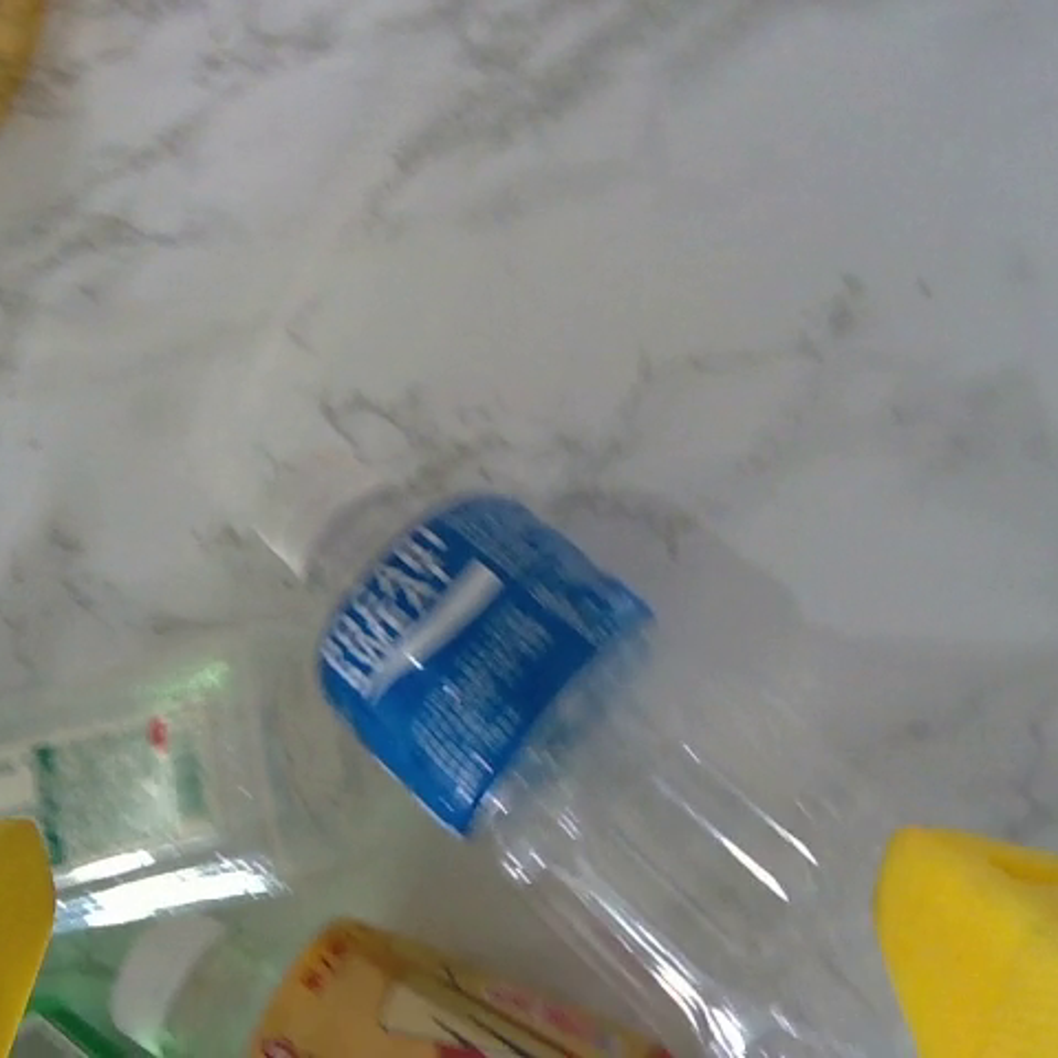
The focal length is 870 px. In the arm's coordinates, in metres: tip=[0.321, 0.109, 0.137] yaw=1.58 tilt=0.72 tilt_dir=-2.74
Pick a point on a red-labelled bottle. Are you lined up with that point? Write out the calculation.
Red-labelled bottle: pixel (417, 1003)
Going straight down, the gripper lands at: (629, 799)
Offset right in the image ≈ -0.037 m
Offset up in the image ≈ -0.039 m
Image right, in the arm's axes = (cos(yaw), sin(yaw)) = (cos(1.58), sin(1.58)) = (-0.009, 1.000)
Image up, in the arm's axes = (-sin(yaw), cos(yaw)) = (-1.000, -0.009)
Move = offset right × image right + offset up × image up = -0.037 × (-0.009, 1.000) + (-0.039) × (-1.000, -0.009) = (0.039, -0.037) m
Target = tip + move = (0.321, 0.109) + (0.039, -0.037) = (0.360, 0.072) m
Distance to move = √(0.039² + (-0.037)²) = 0.054 m
Lined up (within 0.02 m)? 0.054 ≥ 0.02, so no
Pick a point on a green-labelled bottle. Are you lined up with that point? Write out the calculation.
Green-labelled bottle: pixel (84, 794)
Going straight down, the gripper lands at: (629, 799)
Offset right in the image ≈ -0.107 m
Offset up in the image ≈ 0.002 m
Image right, in the arm's axes = (cos(yaw), sin(yaw)) = (cos(1.58), sin(1.58)) = (-0.009, 1.000)
Image up, in the arm's axes = (-sin(yaw), cos(yaw)) = (-1.000, -0.009)
Move = offset right × image right + offset up × image up = -0.107 × (-0.009, 1.000) + 0.002 × (-1.000, -0.009) = (-0.001, -0.107) m
Target = tip + move = (0.321, 0.109) + (-0.001, -0.107) = (0.320, 0.002) m
Distance to move = √((-0.001)² + (-0.107)²) = 0.107 m
Lined up (within 0.02 m)? 0.107 ≥ 0.02, so no
